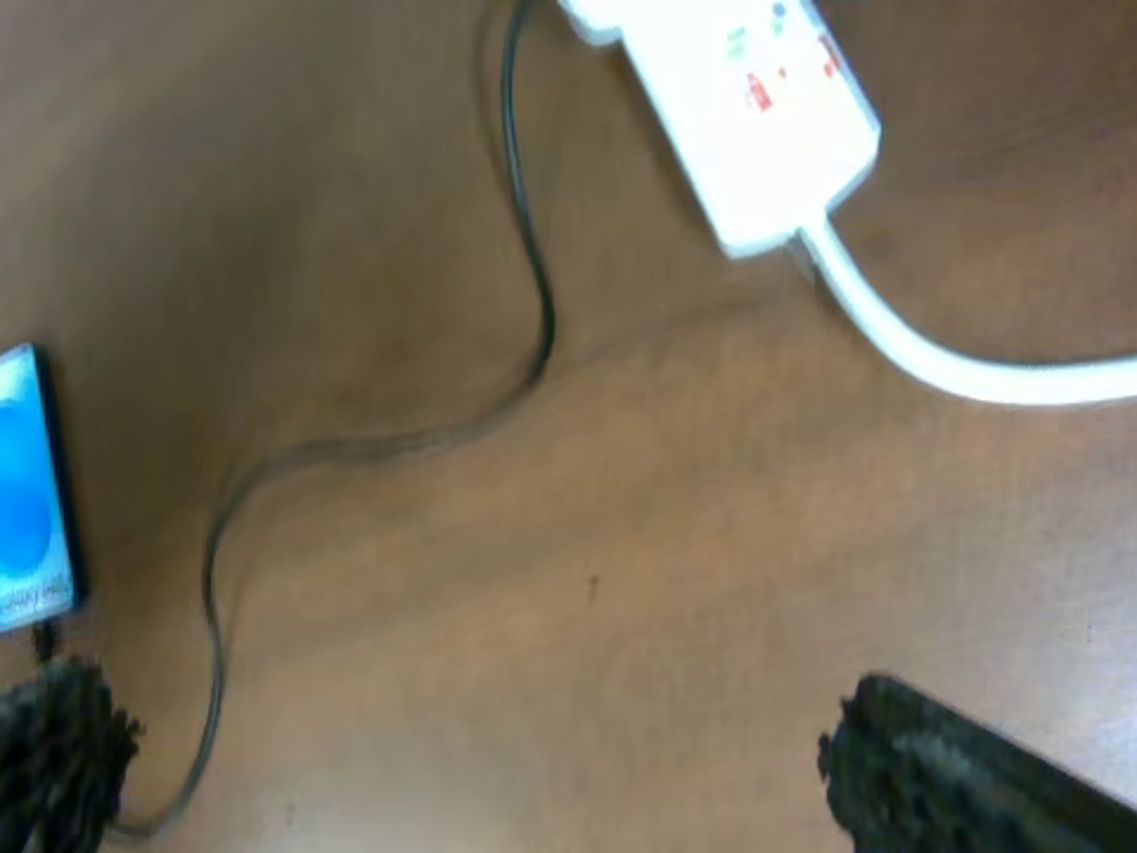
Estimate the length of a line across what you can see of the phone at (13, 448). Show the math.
Actual size ≈ 16.2 cm
Opposite edges: (0, 355), (38, 620)
Size in the image = √((38 − 0)² + (620 − 355)²) = 268 px
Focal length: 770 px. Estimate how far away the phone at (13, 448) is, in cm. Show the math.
Depth = focal length × actual size ÷ size in the image = 770 × 16.2 ÷ 268 = 46.5 cm
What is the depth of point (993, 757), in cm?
6.9
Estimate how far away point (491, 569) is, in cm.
34.7
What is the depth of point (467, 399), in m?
0.36
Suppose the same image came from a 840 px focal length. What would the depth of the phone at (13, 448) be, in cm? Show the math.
Depth = focal length × actual size ÷ size in the image = 840 × 16.2 ÷ 268 = 50.8 cm
